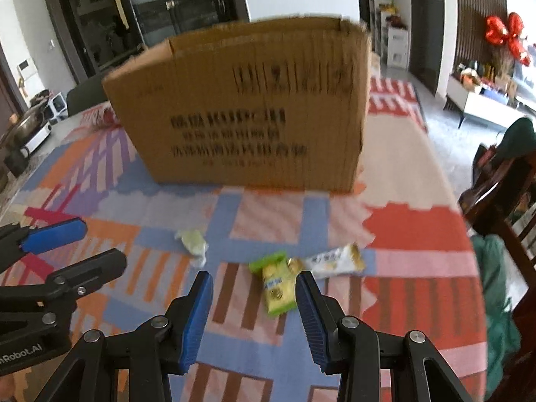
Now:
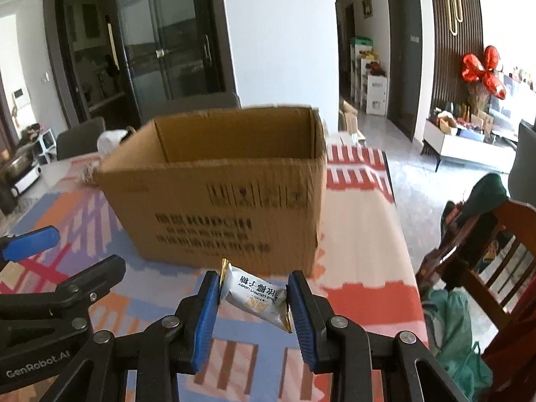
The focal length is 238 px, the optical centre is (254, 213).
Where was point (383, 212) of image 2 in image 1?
[420, 140]
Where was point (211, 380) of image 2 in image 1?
[234, 317]
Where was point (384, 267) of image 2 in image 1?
[426, 192]
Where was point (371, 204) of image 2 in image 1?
[406, 131]
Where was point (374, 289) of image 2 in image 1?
[419, 212]
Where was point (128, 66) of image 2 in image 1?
[137, 21]
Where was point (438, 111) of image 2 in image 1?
[461, 68]
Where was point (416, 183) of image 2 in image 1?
[439, 137]
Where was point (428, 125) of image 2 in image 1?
[451, 81]
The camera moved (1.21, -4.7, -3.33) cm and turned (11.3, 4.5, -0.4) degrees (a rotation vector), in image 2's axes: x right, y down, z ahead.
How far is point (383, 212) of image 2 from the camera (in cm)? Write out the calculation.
Same point in image 1: (420, 140)
Lens distortion: too large to triangulate
Depth ≈ 32.3 cm
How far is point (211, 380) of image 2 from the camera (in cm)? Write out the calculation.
Same point in image 1: (234, 317)
Lens distortion: too large to triangulate
Depth ≈ 17.7 cm
